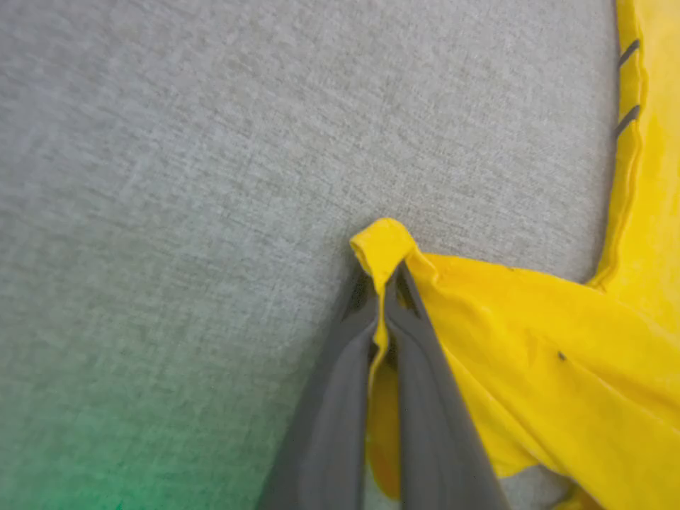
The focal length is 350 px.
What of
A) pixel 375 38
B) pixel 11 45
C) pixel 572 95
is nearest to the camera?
pixel 11 45

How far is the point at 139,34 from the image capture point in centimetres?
7.6

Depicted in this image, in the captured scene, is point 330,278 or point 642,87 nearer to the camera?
point 330,278

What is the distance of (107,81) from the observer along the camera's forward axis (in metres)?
0.074

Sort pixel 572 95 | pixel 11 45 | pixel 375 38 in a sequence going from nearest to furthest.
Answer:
pixel 11 45
pixel 375 38
pixel 572 95

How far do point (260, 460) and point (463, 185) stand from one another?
0.288 feet

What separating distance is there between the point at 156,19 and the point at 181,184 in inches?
1.52

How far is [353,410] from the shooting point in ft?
0.213

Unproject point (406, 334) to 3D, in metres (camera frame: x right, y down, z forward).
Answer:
(0.015, 0.017, 0.076)

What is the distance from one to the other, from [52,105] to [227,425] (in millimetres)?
76

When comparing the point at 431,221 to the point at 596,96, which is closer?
the point at 431,221

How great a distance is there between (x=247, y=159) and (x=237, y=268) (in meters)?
0.026

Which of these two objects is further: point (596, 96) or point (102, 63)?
point (596, 96)

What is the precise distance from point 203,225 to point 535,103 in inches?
4.42

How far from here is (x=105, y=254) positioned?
0.073m

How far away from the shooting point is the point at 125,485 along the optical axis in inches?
2.77

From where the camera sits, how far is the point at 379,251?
0.086m

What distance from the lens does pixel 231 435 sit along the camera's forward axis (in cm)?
7.8

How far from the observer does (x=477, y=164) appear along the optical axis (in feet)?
0.331

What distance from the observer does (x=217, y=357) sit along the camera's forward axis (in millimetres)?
78

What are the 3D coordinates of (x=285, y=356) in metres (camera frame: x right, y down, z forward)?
(-0.012, 0.023, 0.082)

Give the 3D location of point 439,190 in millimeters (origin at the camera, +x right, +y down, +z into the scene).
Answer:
(28, -19, 96)

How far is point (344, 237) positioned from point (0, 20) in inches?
3.35
